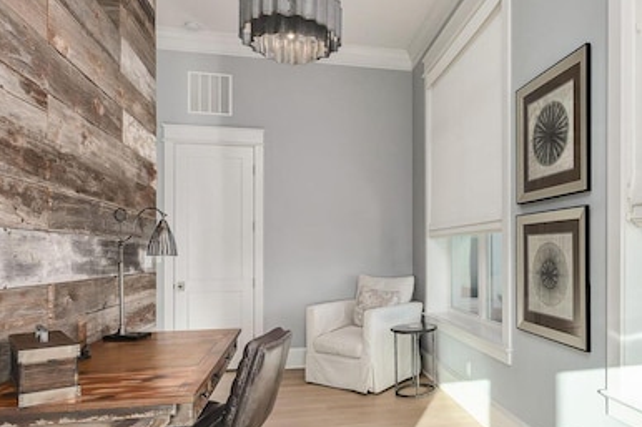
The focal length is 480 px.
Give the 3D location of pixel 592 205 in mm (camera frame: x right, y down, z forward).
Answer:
(1214, -41, 1993)

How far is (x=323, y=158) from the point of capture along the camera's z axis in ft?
16.6

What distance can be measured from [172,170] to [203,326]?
5.00ft

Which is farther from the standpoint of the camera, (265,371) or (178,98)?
(178,98)

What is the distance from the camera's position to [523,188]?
2568mm

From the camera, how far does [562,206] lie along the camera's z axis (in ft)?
7.27

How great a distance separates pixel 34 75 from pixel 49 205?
0.49 metres

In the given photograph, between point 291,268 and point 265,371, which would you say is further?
point 291,268

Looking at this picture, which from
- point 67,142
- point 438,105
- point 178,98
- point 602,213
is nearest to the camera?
point 602,213

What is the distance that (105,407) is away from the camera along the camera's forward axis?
4.82 ft

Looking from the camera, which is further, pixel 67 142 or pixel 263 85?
pixel 263 85

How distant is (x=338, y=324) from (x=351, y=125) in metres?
2.04

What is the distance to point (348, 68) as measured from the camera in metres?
5.11

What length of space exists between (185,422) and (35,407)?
404 mm

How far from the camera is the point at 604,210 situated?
190cm

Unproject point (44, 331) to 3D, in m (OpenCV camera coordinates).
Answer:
(-0.86, 0.38, 1.66)

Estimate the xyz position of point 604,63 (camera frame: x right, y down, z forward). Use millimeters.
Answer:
(1201, -635, 1933)

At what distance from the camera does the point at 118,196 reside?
2.83 metres

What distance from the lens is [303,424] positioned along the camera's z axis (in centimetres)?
327

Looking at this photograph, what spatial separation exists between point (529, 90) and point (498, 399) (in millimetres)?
1875

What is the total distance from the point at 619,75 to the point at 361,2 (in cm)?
274

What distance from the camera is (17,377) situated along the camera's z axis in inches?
59.8

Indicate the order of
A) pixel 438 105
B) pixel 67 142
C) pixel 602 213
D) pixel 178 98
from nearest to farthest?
pixel 602 213
pixel 67 142
pixel 438 105
pixel 178 98
